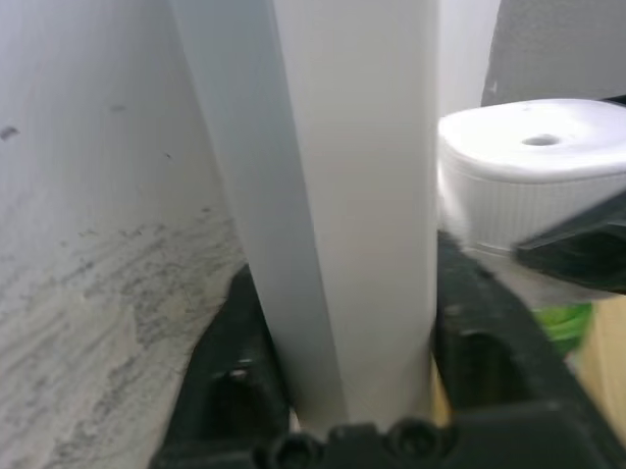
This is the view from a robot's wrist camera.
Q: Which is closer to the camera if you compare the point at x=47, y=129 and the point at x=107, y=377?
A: The point at x=47, y=129
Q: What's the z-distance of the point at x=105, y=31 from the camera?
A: Roughly 78 mm
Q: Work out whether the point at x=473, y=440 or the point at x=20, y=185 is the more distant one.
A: The point at x=20, y=185
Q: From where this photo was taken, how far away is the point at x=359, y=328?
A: Roughly 63 mm
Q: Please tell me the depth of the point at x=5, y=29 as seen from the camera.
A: Roughly 65 mm
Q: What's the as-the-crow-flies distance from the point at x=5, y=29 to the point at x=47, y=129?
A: Roughly 18 mm
